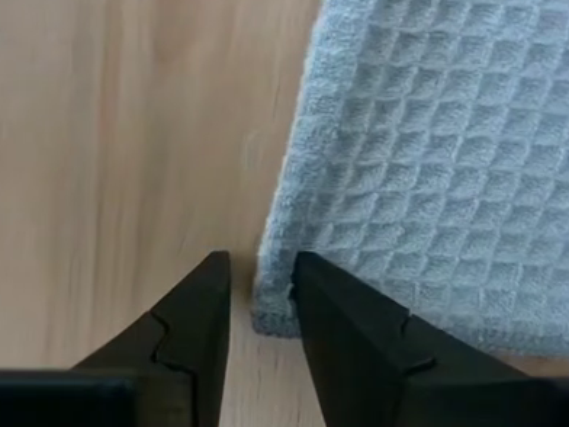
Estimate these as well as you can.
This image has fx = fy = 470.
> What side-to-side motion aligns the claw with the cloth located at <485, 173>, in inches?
2 in right
